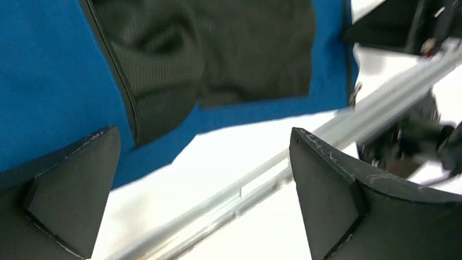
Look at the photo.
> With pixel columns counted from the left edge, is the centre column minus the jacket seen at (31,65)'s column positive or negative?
positive
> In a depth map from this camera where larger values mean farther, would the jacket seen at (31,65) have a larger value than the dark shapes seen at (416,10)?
no
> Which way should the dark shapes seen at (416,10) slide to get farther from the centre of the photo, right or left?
right
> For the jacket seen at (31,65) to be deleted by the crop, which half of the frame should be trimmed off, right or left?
left
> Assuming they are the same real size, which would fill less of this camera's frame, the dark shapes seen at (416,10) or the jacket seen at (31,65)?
the dark shapes
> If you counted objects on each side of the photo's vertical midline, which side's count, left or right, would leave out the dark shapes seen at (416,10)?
left
